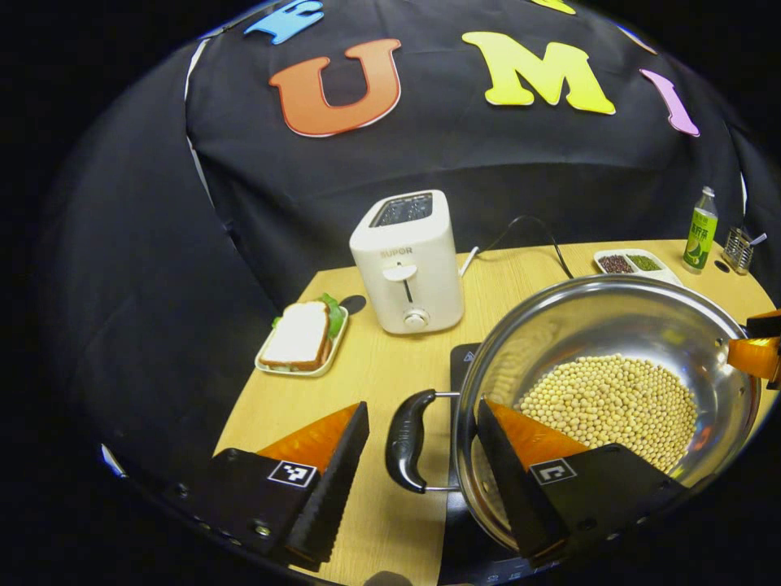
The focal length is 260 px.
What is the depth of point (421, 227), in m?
0.273
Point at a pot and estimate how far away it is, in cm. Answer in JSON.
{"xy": [600, 314], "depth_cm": 19.9}
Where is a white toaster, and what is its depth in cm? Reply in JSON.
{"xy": [401, 241], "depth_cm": 26.8}
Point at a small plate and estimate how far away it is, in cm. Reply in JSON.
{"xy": [260, 367], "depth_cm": 29.8}
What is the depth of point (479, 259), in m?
0.498
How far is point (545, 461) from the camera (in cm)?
7.4
